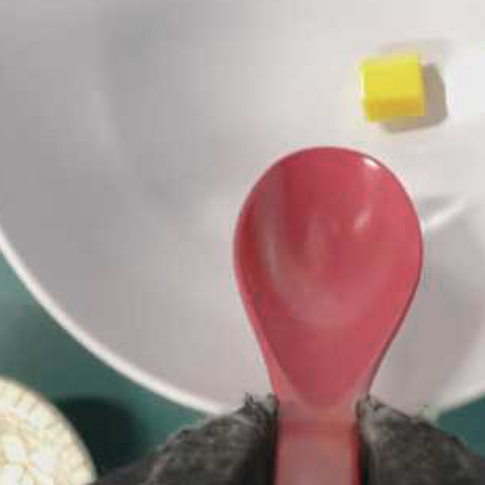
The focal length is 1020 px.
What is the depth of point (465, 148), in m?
0.244
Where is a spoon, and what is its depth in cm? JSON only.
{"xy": [327, 288], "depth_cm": 19.8}
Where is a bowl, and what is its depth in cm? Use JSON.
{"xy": [93, 179], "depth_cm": 22.8}
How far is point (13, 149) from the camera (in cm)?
21.0
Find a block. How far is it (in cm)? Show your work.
Pixel: (391, 87)
Opposite edges: (390, 56), (396, 118)
Span in the image = √((396 - 390)² + (118 - 56)²) = 62 px
Physical span ≈ 1.4 cm
Depth = focal length · physical span / span in the image = 1020 · 1.4 / 62 = 23.0 cm
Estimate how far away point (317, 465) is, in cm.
13.3
